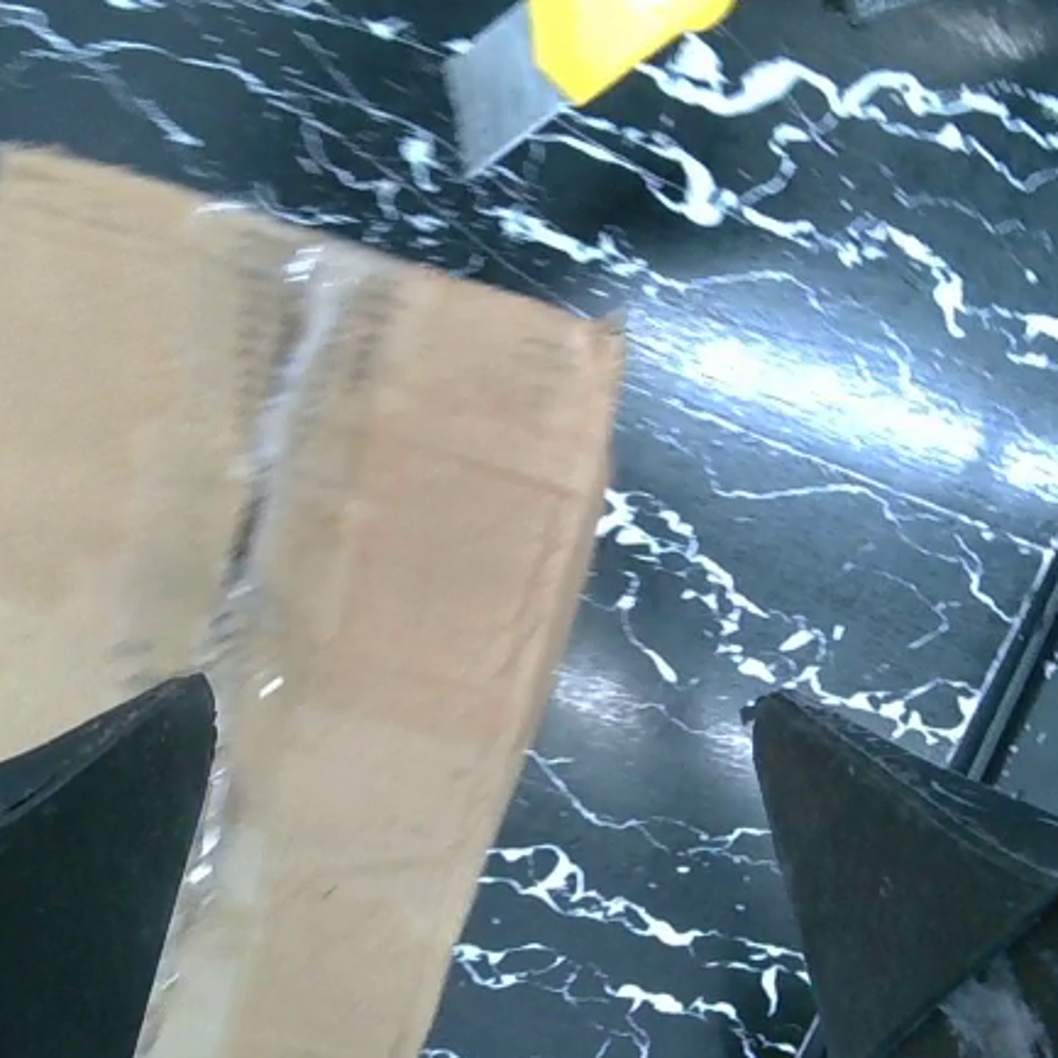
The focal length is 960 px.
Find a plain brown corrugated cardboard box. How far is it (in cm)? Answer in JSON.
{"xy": [186, 362], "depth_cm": 21.2}
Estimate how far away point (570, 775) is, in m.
0.41
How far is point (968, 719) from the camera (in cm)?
38.8
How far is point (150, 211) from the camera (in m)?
0.21
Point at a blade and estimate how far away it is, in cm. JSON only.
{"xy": [502, 96], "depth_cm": 16.1}
